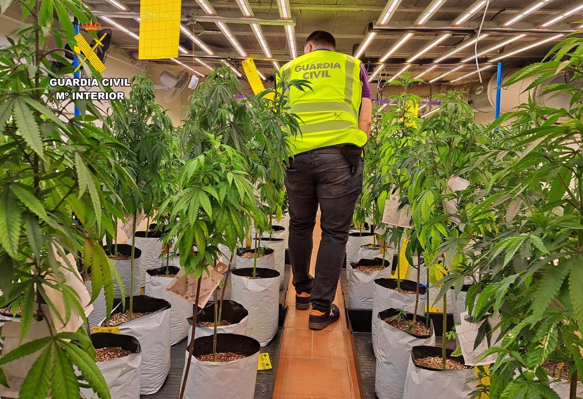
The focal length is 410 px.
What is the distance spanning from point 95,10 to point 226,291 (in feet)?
14.7

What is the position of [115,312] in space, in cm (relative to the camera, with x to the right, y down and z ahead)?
(-88, 57, 204)

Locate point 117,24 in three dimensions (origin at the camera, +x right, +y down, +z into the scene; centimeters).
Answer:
(-239, -241, 561)

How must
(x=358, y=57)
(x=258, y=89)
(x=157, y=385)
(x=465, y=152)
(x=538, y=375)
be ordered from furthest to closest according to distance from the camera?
(x=358, y=57) → (x=258, y=89) → (x=157, y=385) → (x=465, y=152) → (x=538, y=375)

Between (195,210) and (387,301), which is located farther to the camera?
(387,301)

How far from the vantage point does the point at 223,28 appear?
6.09 meters

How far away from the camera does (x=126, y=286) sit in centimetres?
261

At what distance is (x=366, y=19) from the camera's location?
7.36m

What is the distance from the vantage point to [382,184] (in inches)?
84.7

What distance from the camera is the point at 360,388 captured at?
1.94 metres

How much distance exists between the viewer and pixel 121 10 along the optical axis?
5383mm

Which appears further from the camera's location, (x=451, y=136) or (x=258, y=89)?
(x=258, y=89)

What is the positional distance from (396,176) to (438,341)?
1.09 metres

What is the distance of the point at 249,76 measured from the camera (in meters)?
4.69

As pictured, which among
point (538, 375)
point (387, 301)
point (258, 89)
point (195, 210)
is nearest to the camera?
point (538, 375)

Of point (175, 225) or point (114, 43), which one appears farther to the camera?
point (114, 43)

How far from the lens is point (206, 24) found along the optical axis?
24.5 feet

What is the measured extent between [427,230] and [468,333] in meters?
0.34

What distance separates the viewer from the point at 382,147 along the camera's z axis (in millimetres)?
2217

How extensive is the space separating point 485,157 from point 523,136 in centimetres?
12

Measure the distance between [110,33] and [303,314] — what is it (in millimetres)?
2508

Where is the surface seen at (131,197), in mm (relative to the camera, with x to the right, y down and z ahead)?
(-777, -11, 1980)

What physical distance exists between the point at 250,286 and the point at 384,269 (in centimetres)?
93
